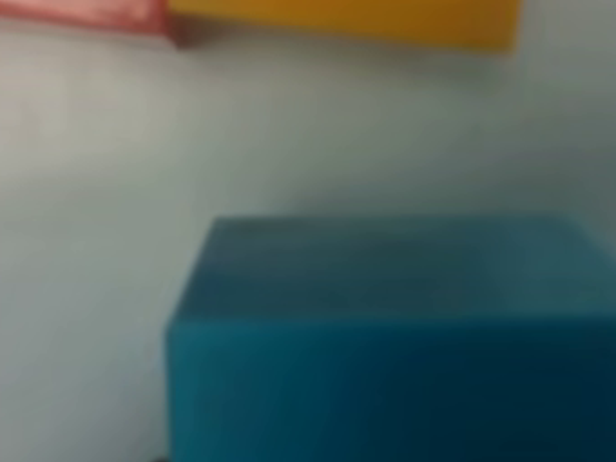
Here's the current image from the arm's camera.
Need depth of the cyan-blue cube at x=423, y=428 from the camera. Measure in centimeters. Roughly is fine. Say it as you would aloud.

nine centimetres

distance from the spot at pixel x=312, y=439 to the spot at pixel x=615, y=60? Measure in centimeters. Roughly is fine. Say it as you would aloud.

nine centimetres

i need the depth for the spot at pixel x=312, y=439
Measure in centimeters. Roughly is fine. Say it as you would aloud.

nine centimetres

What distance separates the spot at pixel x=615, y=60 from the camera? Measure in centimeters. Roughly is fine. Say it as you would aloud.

sixteen centimetres

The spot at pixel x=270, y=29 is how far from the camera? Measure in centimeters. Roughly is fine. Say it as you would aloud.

sixteen centimetres

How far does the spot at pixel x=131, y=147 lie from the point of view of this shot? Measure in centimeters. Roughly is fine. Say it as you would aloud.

sixteen centimetres

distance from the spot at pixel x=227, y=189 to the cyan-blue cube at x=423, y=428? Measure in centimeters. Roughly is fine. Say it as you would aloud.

eight centimetres

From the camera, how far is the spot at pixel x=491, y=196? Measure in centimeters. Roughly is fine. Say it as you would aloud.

sixteen centimetres

